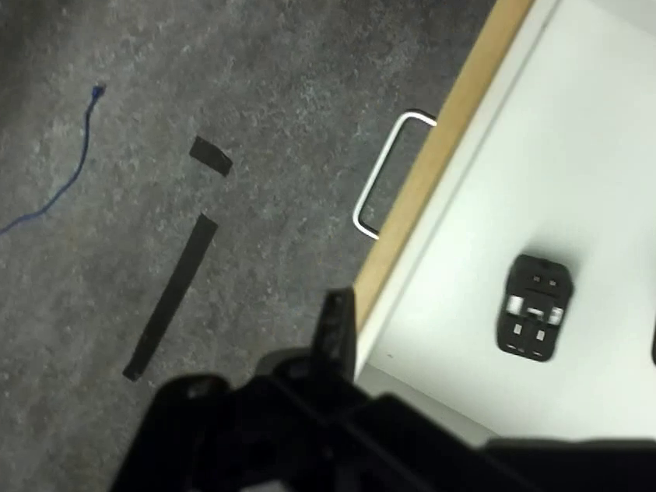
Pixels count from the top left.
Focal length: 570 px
[request] the pulled-out drawer near (618,114) or point (131,159) nearer to camera
(Use "absent" if it's out of view.)
[reply] The pulled-out drawer near (618,114).
[request] Find a black travel-adapter block and give the pixel. (Use "absent" if it's out of view.)
[reply] (534,308)
